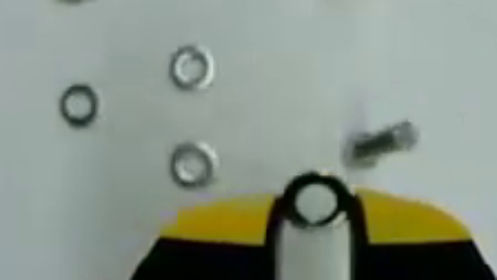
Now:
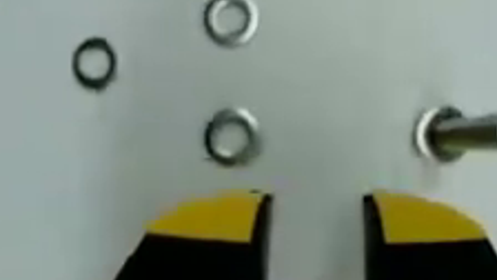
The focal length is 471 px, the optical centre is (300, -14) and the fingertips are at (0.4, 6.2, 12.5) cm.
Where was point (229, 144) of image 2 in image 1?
[191, 170]
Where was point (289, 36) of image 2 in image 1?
[242, 82]
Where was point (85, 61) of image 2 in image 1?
[70, 103]
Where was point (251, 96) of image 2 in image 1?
[210, 132]
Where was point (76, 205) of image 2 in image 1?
[62, 227]
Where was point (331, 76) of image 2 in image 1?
[275, 115]
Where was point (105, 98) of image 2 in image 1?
[87, 135]
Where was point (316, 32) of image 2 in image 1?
[262, 79]
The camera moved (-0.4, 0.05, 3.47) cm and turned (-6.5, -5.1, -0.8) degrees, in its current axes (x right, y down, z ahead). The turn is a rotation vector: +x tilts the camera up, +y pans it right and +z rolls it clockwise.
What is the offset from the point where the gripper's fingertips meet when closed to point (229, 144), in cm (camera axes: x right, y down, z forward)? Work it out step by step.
In image 1: (191, 170)
Lens distortion: too large to triangulate
Depth by eye ≈ 15.1 cm
Right of the camera ≈ -2.4 cm
Down from the camera ≈ 5.3 cm
From the fingertips = (right, down, depth) − fingertips = (-2.4, 5.3, 15.1) − (0.4, 6.2, 12.5) = (-2.8, -0.9, 2.6) cm
Is that point where the fingertips would close? no
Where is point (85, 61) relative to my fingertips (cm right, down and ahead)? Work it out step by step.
In image 1: (70, 103)
Lens distortion: too large to triangulate
Depth by eye ≈ 15.8 cm
Right of the camera ≈ -7.9 cm
Down from the camera ≈ 2.7 cm
From the fingertips = (right, down, depth) − fingertips = (-7.9, 2.7, 15.8) − (0.4, 6.2, 12.5) = (-8.3, -3.5, 3.3) cm
Is that point where the fingertips would close? no
